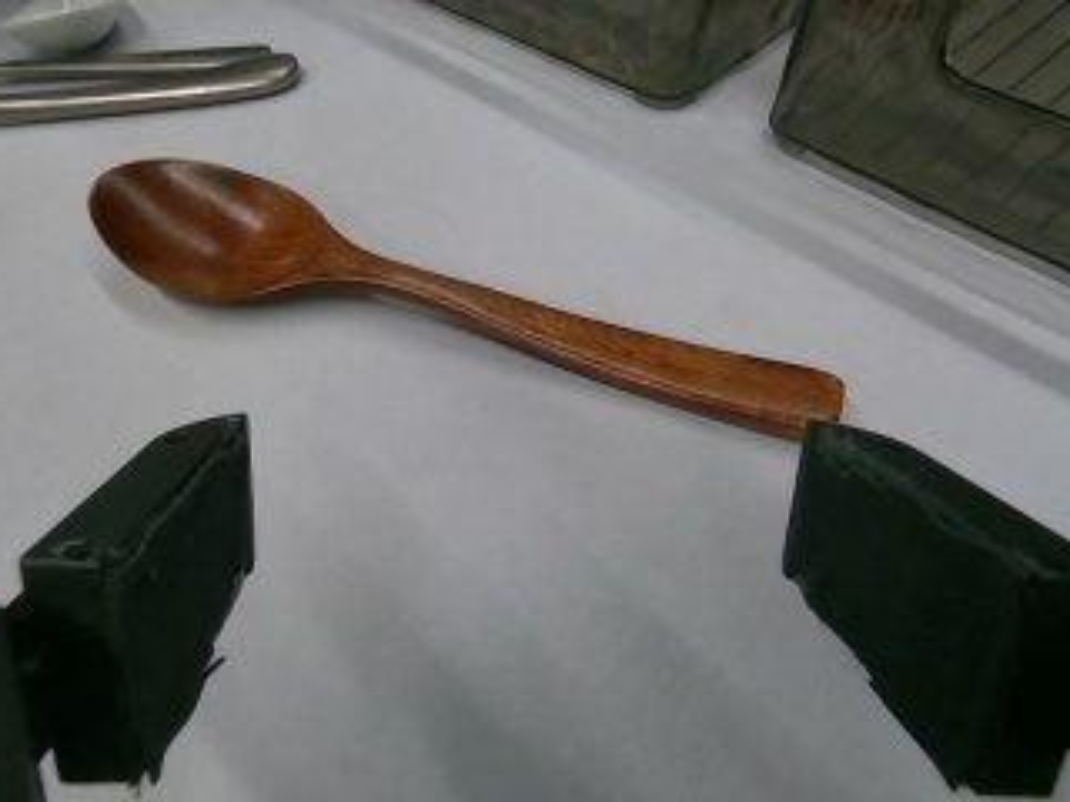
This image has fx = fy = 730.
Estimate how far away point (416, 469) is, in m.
0.15
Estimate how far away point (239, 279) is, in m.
0.17
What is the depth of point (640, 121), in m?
0.21
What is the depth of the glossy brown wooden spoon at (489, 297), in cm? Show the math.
Real size ≈ 17.6 cm
Opposite edges: (92, 205), (837, 379)
Size in the image = √((837 − 92)² + (379 − 205)²) = 765 px
Distance = focal length × real size / size in the image = 730 × 17.6 / 765 = 16.8 cm
